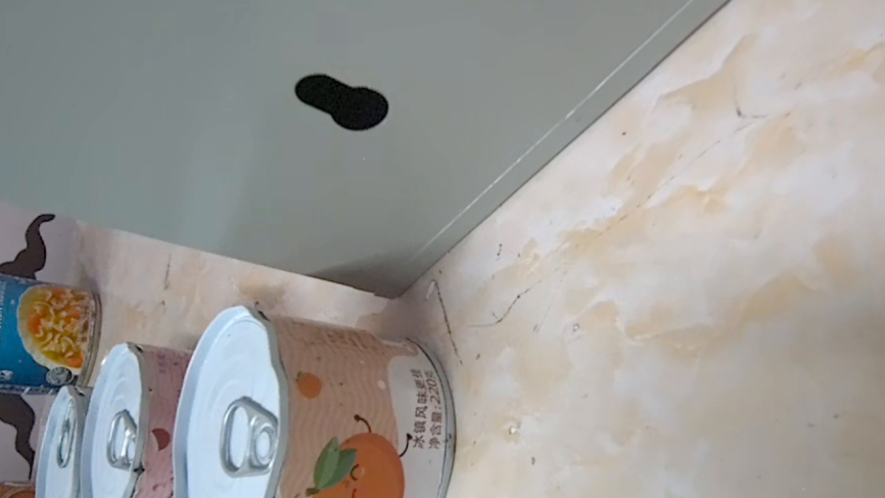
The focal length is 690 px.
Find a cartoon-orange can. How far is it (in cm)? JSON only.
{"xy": [316, 416], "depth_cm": 19.3}
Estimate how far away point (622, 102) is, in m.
0.197
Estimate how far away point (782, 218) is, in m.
0.158
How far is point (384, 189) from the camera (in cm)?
20.5
